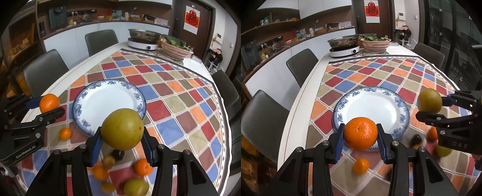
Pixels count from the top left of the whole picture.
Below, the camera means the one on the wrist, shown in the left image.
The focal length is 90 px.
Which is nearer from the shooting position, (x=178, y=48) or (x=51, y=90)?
(x=51, y=90)

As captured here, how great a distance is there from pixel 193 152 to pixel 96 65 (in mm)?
531

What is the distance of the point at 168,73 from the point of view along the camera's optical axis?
40.0 centimetres

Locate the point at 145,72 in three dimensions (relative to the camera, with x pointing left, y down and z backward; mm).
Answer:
(-104, -139, -390)

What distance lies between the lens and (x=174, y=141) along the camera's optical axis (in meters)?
0.199

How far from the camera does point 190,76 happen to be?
0.402 metres

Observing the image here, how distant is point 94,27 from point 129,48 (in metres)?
0.740

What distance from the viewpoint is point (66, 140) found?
0.653 feet

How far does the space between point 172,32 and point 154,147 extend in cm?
225.0

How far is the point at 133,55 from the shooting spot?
0.522 metres

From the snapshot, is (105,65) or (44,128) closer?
(44,128)

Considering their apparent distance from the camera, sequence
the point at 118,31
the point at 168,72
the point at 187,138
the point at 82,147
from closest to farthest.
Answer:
1. the point at 82,147
2. the point at 187,138
3. the point at 168,72
4. the point at 118,31

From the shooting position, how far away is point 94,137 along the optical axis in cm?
8.9

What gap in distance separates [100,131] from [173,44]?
776mm

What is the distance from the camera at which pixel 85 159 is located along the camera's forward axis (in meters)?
0.060

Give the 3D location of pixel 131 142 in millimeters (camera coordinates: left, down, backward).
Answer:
(-9, 37, -83)

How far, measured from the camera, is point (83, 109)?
25.6 centimetres
